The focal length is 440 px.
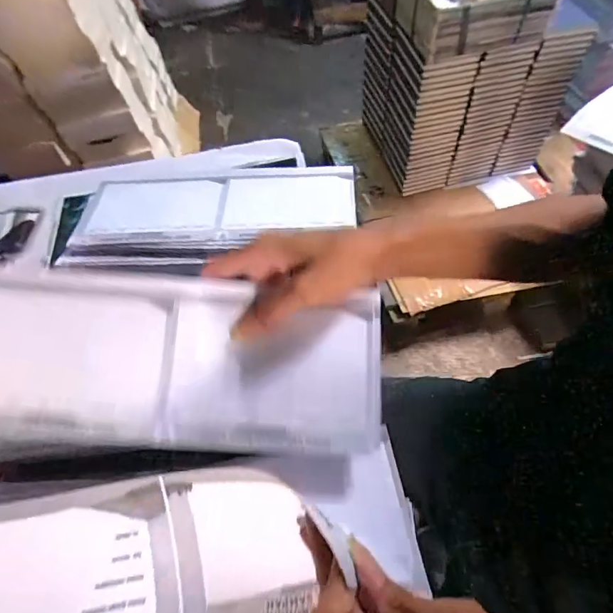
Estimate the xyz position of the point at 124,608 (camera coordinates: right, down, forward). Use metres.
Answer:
(-0.112, 0.185, 0.303)

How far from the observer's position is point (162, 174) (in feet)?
1.802

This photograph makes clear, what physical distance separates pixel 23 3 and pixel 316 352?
1.148 m

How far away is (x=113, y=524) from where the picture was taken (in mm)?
310

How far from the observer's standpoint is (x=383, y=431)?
13.56 inches

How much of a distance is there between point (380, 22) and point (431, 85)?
0.970ft

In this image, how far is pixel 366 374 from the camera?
1.086 feet

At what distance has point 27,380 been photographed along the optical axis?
34.5cm

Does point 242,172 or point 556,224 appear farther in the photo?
point 242,172

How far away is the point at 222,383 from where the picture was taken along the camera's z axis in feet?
1.099

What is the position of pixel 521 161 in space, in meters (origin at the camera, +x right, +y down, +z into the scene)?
(0.709, -0.480, 1.386)

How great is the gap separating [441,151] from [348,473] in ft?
3.863

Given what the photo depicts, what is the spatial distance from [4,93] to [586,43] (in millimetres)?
1533

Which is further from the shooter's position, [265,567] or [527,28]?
[527,28]

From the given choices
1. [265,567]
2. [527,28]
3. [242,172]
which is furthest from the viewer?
[527,28]

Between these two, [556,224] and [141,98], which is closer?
[556,224]

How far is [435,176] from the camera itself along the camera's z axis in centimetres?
135.4

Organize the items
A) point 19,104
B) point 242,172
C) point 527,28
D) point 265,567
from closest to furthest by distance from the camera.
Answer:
point 265,567
point 242,172
point 527,28
point 19,104

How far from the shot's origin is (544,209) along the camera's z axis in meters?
0.366

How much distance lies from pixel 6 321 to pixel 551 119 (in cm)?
147.6

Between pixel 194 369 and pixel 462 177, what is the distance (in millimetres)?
1281

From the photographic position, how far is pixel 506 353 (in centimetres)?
121.4

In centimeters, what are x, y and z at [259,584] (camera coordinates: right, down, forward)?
(-2.8, 17.1, 29.9)
